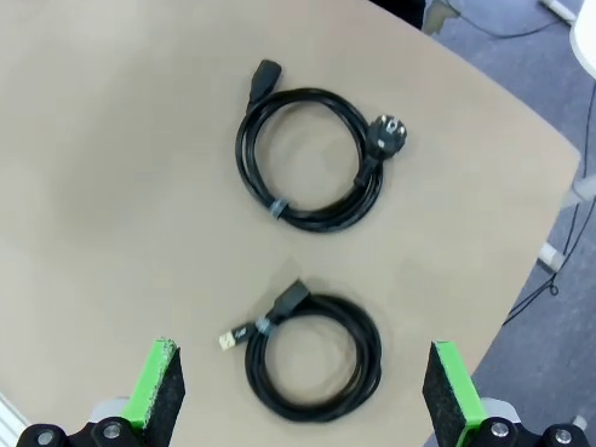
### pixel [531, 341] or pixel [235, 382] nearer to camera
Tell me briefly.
The nearer to the camera, of pixel [531, 341] and pixel [235, 382], is pixel [235, 382].

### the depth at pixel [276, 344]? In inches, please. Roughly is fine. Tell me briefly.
Looking through the camera, pixel [276, 344] is about 16 inches away.

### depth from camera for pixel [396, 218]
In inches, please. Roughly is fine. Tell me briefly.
The distance from the camera to pixel [396, 218] is 16 inches.

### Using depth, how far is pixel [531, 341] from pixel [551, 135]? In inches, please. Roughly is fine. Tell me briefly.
Pixel [551, 135] lies at a distance from pixel [531, 341] of about 41 inches.

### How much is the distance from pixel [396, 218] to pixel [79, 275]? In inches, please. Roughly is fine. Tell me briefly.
The distance separating pixel [396, 218] and pixel [79, 275] is roughly 13 inches.

